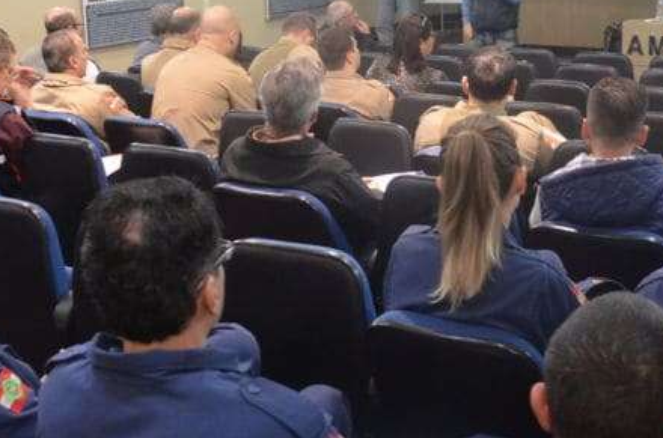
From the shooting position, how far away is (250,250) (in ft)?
8.92

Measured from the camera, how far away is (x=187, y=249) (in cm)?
182

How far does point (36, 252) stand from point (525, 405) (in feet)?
5.04

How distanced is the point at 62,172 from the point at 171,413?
274 cm

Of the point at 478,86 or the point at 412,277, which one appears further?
the point at 478,86

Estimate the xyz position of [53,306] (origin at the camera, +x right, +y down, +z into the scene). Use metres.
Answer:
(-0.77, 0.24, 3.28)

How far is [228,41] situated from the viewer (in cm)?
579

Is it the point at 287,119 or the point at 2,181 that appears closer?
the point at 287,119

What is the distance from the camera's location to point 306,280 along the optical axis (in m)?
2.71

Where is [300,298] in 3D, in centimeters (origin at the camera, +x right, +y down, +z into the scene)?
(-7, 19, 275)

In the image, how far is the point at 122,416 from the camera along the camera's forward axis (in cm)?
169

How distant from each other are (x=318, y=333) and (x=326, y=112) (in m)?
2.44

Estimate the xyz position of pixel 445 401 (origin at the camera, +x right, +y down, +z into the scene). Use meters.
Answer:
(0.23, 0.37, 2.37)

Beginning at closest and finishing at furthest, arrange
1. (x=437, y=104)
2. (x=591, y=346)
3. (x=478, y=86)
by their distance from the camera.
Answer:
(x=591, y=346), (x=478, y=86), (x=437, y=104)

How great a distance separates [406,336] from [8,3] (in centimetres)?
662

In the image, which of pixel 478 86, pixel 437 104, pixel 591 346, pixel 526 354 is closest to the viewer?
pixel 591 346

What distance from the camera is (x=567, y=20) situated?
34.1 ft

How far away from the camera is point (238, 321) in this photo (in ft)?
9.34

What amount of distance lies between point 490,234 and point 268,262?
0.57m

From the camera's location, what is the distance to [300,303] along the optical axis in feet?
9.04

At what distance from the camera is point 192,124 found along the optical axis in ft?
17.4

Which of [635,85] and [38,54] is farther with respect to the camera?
[38,54]

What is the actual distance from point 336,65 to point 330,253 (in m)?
2.92
